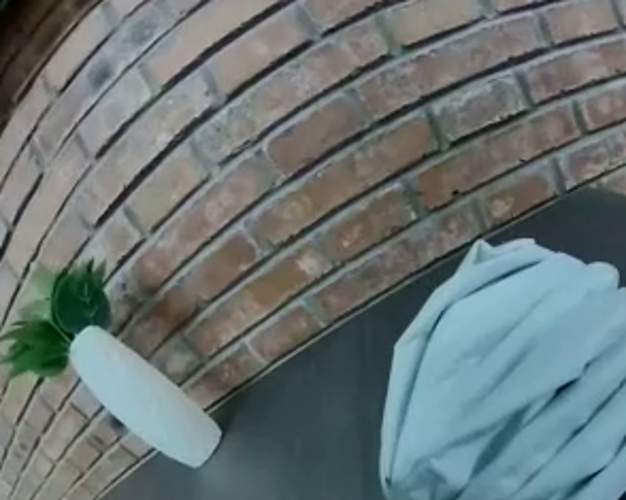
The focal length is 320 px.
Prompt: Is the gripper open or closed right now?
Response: I can't tell, because no part of the gripper is visible in this photo.

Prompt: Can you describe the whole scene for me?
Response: A white vase holding green leaves stands on a dark grey surface in front of a brick wall. To the right is a bunched-up heap of pale blue fabric. The view is tilted, and the rows of bricks look curved.

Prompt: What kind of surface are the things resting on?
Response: They are resting on a smooth, dark grey surface.

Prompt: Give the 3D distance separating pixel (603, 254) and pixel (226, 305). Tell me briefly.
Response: Straight line: 0.442 meters.

